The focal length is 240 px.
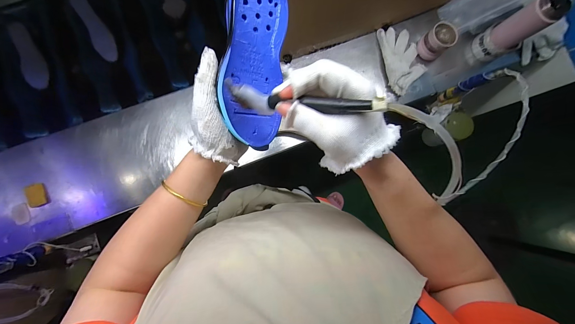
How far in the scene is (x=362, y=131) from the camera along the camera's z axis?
0.216 meters

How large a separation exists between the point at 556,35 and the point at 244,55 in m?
0.895

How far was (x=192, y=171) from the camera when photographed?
0.951 feet

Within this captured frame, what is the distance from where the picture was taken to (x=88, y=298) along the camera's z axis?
0.805 feet

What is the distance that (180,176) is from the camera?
291 millimetres

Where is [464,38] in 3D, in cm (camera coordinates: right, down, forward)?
(49.0, -34.3, 67.1)

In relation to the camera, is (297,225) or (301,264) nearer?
(301,264)

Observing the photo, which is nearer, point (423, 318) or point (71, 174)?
point (423, 318)

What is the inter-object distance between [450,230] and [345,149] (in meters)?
0.158

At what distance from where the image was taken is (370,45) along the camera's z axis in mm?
653

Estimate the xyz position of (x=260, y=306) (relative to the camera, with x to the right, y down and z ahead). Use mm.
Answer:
(-21, 110, 185)

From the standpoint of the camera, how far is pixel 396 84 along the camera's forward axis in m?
0.636

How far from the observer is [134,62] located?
26.47 inches

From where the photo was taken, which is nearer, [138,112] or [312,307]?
[312,307]

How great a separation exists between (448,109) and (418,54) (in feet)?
0.595

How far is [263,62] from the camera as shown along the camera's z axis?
0.292 metres

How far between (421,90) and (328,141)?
0.579 meters

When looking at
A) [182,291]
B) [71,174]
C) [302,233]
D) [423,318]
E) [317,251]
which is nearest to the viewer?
[423,318]

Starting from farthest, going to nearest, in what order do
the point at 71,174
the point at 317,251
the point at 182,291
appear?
the point at 71,174
the point at 317,251
the point at 182,291

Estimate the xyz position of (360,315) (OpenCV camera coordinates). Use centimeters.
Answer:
(5.4, 11.4, 18.0)

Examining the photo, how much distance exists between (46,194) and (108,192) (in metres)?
0.140

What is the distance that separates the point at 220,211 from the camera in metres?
0.446

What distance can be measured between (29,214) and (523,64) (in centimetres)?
135.5
